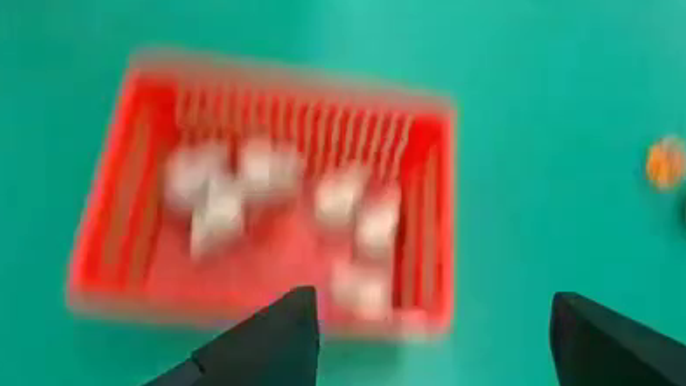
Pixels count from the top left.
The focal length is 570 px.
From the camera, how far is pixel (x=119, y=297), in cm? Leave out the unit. 22.1
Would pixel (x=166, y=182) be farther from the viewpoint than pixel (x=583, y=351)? Yep
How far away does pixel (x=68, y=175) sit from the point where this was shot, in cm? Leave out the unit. 29.8
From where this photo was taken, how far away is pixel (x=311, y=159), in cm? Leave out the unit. 30.4
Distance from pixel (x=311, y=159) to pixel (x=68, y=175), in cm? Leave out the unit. 12.3
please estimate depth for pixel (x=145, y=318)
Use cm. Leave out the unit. 26.9
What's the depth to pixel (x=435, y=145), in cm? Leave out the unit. 28.2
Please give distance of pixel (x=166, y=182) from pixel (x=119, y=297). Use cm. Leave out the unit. 7.8
